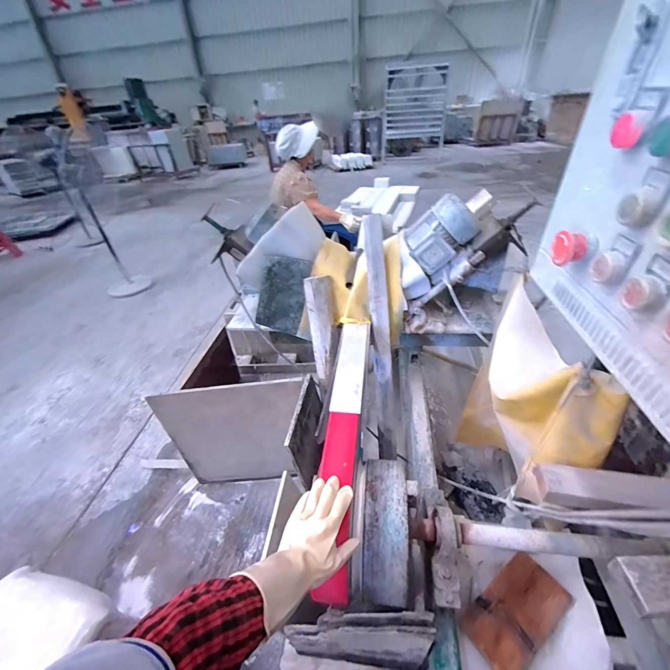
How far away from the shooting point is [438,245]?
89.7cm

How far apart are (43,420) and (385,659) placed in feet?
5.538

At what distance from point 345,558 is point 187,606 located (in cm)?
29.2

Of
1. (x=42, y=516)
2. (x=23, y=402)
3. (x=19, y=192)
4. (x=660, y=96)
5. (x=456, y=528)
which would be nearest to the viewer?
(x=660, y=96)

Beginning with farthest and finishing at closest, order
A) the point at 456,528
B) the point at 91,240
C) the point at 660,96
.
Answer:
the point at 91,240, the point at 456,528, the point at 660,96

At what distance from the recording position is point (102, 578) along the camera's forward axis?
1098 mm

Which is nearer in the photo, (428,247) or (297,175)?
(428,247)

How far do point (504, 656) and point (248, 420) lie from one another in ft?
2.971

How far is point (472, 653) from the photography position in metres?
0.659

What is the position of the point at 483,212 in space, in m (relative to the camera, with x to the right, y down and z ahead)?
(0.498, -0.409, 1.062)

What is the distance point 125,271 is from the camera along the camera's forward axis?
236.3 centimetres

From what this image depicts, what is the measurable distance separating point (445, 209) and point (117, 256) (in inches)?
93.12

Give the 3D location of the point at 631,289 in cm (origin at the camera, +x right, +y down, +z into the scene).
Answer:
(25.2, -3.9, 26.9)

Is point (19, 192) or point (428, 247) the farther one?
point (19, 192)

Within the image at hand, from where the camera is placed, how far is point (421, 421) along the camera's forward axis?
40.75 inches

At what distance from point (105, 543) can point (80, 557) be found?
0.262ft

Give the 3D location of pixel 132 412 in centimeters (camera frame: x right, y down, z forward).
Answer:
(-100.7, 38.4, 157.9)

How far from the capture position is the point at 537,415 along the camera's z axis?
732 mm

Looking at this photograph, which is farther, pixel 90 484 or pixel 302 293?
pixel 90 484

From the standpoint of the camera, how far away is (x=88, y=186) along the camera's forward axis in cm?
174.7

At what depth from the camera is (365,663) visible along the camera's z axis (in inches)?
28.36

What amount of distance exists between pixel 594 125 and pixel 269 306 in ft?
2.807

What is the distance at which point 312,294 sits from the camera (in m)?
0.990
